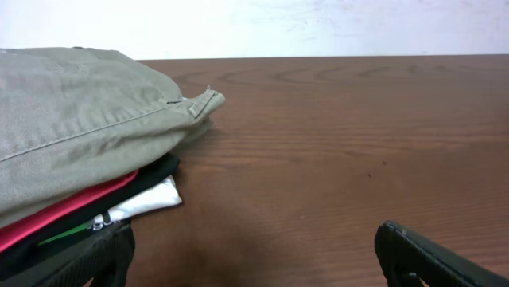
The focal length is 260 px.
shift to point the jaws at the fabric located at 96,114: 11.7 centimetres to the left, then 0.9 centimetres up
